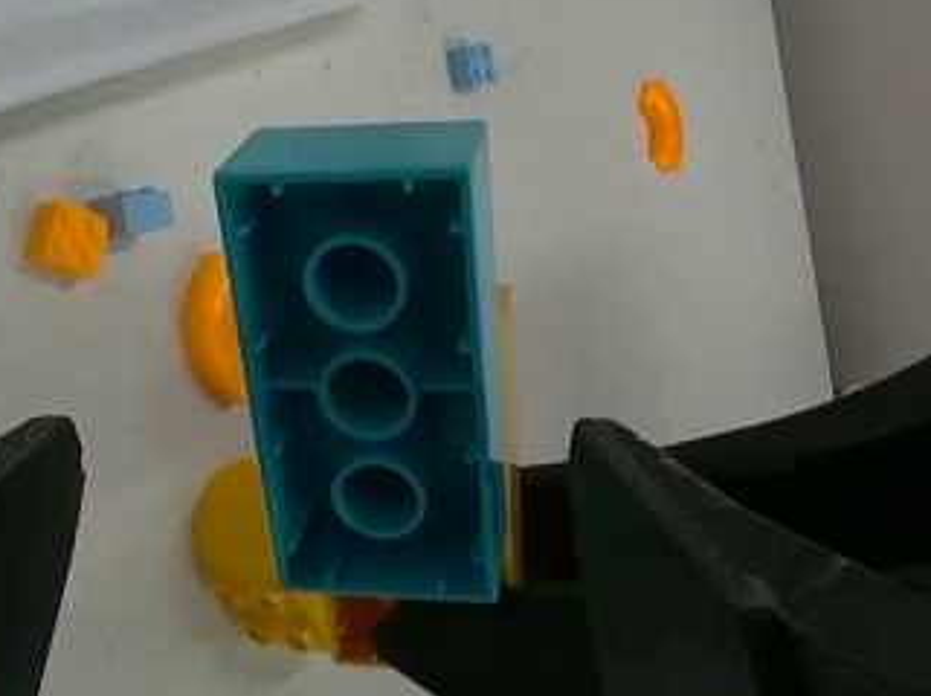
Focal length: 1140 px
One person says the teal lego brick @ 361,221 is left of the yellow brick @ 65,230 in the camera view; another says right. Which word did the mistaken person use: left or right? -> left
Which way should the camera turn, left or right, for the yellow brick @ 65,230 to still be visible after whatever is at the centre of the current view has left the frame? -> left
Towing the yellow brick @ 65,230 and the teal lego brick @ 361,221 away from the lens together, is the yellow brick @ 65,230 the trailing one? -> no
